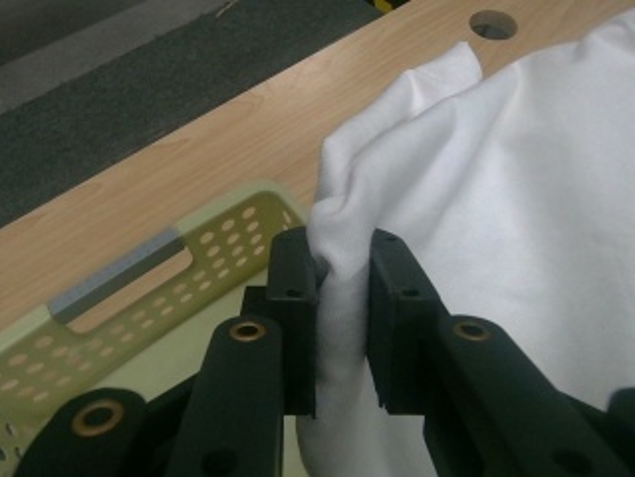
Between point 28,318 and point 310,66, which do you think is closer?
point 28,318

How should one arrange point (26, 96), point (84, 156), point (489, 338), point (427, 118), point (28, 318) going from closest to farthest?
point (489, 338)
point (427, 118)
point (28, 318)
point (84, 156)
point (26, 96)

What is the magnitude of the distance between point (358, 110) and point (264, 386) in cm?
37.3

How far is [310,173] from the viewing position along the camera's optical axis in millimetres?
366

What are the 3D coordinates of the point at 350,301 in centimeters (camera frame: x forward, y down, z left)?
(9.2, 1.3, -0.7)

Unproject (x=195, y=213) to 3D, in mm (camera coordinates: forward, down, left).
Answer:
(249, -15, 72)

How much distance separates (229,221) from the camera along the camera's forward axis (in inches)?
10.23

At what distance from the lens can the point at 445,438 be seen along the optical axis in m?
0.069

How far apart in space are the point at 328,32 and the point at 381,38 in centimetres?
101.6

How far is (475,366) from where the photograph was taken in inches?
2.48

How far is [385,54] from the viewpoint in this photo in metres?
0.439

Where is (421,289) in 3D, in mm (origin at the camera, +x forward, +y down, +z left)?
(79, 9, -19)

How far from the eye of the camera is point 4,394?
9.00 inches

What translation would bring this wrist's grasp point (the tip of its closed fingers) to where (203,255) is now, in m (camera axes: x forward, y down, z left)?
(0.151, 0.003, 0.074)

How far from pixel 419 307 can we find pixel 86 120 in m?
1.341

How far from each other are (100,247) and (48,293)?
5.0 centimetres

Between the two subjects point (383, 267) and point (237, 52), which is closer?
point (383, 267)

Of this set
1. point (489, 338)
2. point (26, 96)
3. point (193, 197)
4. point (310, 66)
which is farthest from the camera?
point (26, 96)

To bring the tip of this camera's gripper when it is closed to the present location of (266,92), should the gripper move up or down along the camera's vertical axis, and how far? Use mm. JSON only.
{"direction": "up", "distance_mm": 148}

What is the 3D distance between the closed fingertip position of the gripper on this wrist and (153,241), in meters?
0.158

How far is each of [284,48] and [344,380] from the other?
4.544 feet

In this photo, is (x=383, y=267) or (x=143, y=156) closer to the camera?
(x=383, y=267)

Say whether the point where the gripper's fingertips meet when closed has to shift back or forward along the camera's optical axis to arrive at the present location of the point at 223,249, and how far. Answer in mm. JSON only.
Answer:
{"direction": "forward", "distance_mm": 160}

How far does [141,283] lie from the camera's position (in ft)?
0.999

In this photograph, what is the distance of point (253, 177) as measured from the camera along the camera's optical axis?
364mm

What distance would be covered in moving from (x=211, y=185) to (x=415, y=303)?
308mm

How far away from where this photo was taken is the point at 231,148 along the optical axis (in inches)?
14.92
